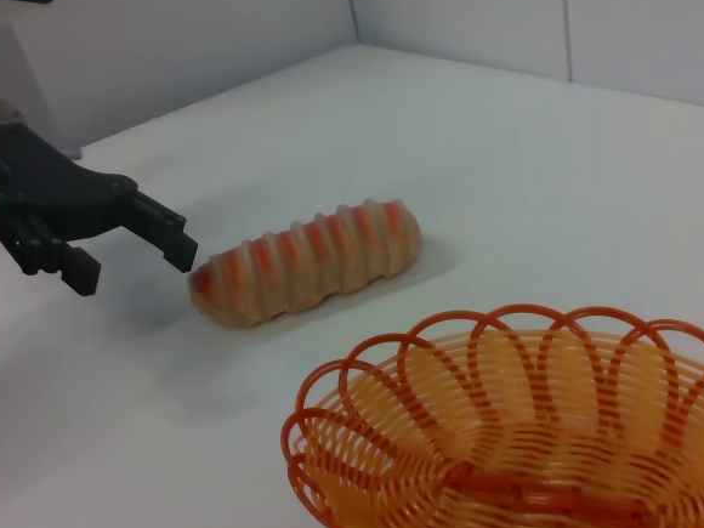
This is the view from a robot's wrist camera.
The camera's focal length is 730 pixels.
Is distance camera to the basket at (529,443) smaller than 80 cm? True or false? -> true
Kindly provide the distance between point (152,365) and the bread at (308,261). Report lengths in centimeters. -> 11.6 cm
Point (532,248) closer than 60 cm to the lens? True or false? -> true
